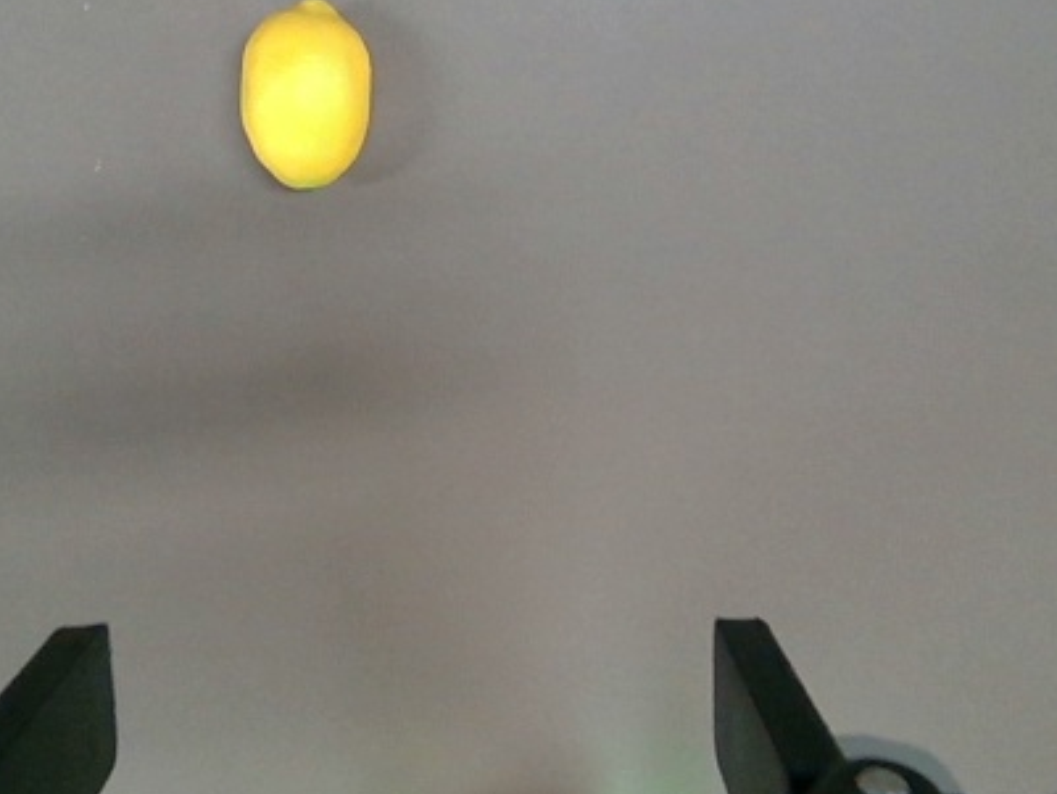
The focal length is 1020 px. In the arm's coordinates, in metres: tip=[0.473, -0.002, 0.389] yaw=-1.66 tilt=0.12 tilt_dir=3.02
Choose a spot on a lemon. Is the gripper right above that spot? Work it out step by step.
Lemon: pixel (307, 54)
Where the gripper would land: (455, 207)
Gap right in the image ≈ -0.066 m
Gap up in the image ≈ 0.083 m
Image right, in the arm's axes = (cos(yaw), sin(yaw)) = (cos(-1.66), sin(-1.66)) = (-0.089, -0.996)
Image up, in the arm's axes = (-sin(yaw), cos(yaw)) = (0.996, -0.089)
Move = gap right × image right + gap up × image up = -0.066 × (-0.089, -0.996) + 0.083 × (0.996, -0.089) = (0.089, 0.058) m
Goal = tip + move = (0.473, -0.002) + (0.089, 0.058) = (0.562, 0.056) m
Length of the move = √(0.089² + 0.058²) = 0.106 m
Lined up (within 0.02 m)? 0.106 ≥ 0.02, so no
